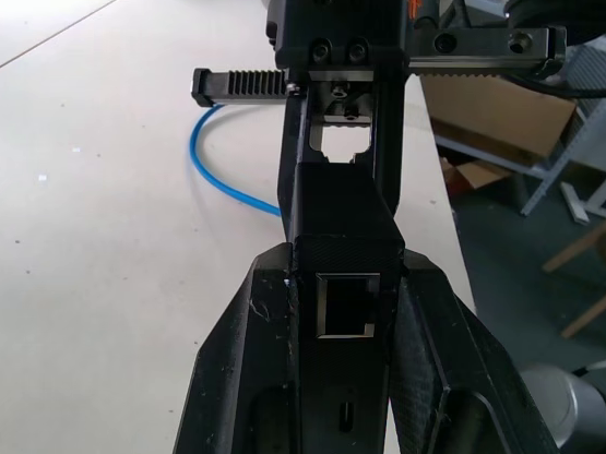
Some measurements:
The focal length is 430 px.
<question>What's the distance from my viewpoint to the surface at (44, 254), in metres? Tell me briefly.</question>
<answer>The range from the camera to the surface at (44, 254) is 0.230m.</answer>
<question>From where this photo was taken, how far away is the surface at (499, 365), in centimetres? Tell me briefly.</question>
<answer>The distance from the camera to the surface at (499, 365) is 6.3cm.</answer>
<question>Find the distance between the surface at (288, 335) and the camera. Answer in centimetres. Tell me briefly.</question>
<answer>The distance from the camera to the surface at (288, 335) is 6.5cm.</answer>
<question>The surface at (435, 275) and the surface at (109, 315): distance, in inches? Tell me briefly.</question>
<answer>From the surface at (435, 275) to the surface at (109, 315) it is 7.3in.</answer>
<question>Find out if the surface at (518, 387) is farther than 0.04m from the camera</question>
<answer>yep</answer>
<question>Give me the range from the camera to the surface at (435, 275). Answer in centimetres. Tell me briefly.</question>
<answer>The surface at (435, 275) sits 7.8cm from the camera.</answer>
